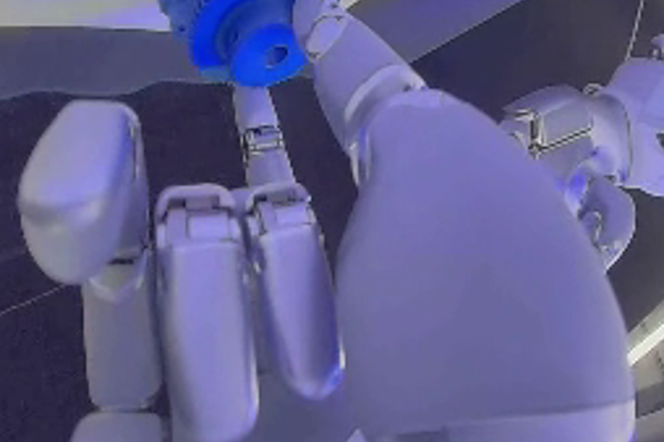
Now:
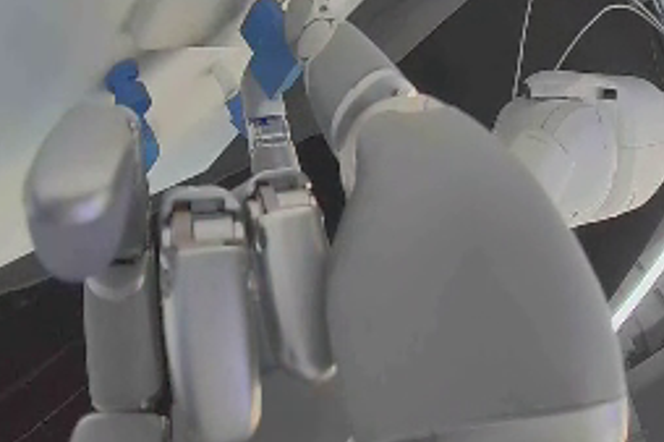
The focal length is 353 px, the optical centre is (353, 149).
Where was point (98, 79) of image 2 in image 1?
out of view
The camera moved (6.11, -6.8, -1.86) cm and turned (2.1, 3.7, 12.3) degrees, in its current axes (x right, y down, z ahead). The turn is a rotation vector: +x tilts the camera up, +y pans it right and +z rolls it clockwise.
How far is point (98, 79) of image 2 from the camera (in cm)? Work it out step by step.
Match in image 1: out of view, so can't triangulate
Depth by eye ≈ 11.1 cm
